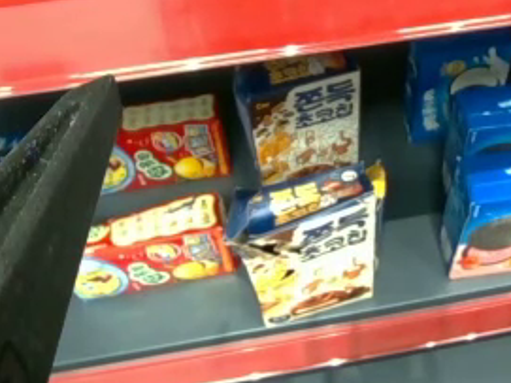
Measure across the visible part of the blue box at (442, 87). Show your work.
Actual size ≈ 9.6 cm
Opposite edges: (406, 93), (505, 79)
Apparent size = √((505 − 406)² + (93 − 79)²) = 100 px
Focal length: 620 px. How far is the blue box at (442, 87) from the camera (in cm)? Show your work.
Depth = focal length × actual size ÷ apparent size = 620 × 9.6 ÷ 100 = 59.5 cm
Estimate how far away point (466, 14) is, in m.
0.251
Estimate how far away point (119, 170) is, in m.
0.599
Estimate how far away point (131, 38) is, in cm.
23.5
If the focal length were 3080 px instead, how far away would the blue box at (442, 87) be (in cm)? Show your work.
Depth = focal length × actual size ÷ apparent size = 3080 × 9.6 ÷ 100 = 295.7 cm
